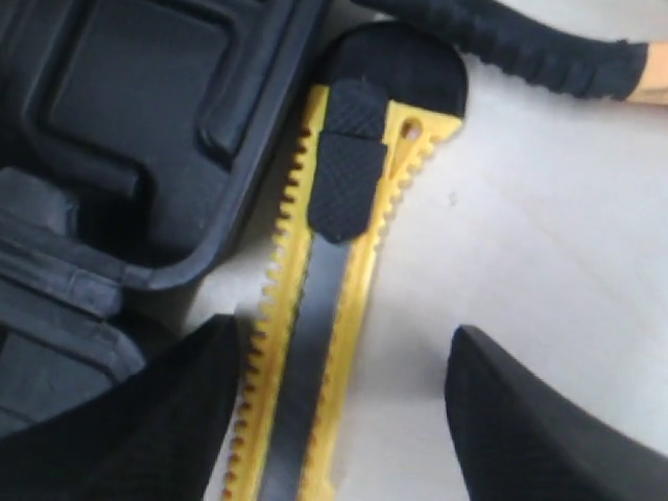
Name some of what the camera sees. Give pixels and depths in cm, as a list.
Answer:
- yellow utility knife [313,333]: 12.1 cm

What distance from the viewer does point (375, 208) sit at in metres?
0.12

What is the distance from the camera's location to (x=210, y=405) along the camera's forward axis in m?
0.10

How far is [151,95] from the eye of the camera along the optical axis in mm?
126

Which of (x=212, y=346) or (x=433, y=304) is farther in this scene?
(x=433, y=304)

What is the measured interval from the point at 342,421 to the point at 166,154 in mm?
77

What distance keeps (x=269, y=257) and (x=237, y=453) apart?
0.05 meters

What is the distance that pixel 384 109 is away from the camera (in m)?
0.12

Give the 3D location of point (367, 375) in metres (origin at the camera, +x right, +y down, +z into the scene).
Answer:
(0.008, 0.035, 0.125)

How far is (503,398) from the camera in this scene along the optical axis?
0.09 meters

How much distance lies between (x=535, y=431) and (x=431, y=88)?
7.8 cm

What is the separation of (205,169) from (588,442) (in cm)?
9.5

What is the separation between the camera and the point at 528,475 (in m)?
0.08

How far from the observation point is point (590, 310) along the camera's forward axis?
12.3 cm

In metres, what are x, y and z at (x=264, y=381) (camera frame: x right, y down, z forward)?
(-0.016, 0.036, 0.121)

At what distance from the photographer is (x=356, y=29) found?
0.12 metres

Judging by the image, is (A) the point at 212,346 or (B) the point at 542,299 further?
(B) the point at 542,299
